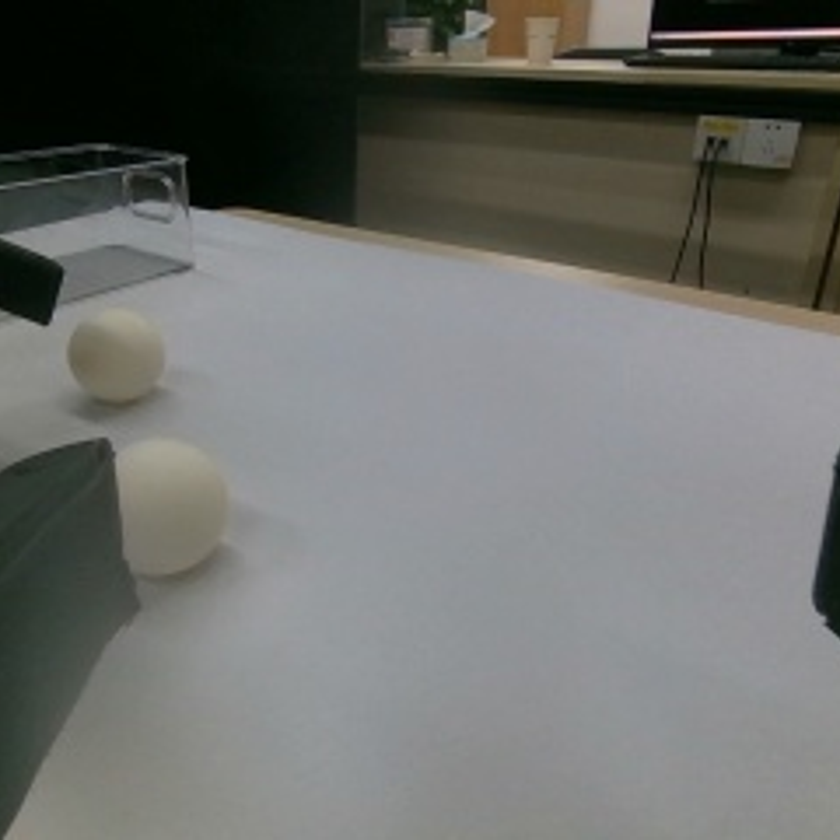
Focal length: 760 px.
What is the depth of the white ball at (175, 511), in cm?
21.6
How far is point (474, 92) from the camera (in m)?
1.63
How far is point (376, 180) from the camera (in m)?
1.86
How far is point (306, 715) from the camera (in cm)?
18.1
